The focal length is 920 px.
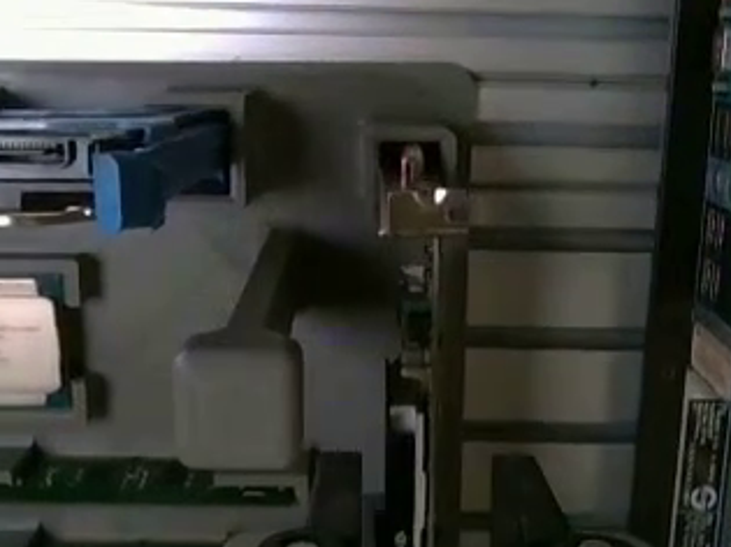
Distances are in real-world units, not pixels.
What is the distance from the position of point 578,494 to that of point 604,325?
0.071 m

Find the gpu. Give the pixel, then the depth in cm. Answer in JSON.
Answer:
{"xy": [416, 427], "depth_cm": 28.1}

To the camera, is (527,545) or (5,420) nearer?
(527,545)

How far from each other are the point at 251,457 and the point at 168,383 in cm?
15.6

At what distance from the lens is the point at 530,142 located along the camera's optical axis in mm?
341

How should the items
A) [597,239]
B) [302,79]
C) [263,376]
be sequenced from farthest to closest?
[597,239]
[302,79]
[263,376]

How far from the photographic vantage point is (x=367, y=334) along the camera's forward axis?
35.2 cm

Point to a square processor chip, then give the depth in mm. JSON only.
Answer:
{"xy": [5, 346], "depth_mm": 335}

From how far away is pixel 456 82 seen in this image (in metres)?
0.330

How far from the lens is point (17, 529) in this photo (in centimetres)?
36.4

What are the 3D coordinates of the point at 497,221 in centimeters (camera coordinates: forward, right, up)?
(34.9, 5.0, 2.0)

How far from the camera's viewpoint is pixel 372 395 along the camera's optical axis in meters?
0.358

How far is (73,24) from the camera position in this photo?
33.1 centimetres

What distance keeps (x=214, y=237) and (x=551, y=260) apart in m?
0.128

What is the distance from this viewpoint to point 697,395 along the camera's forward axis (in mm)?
345

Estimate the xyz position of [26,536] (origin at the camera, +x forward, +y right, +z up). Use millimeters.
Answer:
(360, -133, -103)

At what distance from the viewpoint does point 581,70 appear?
335 mm

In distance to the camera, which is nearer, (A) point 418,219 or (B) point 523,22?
(A) point 418,219

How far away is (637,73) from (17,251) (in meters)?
0.240
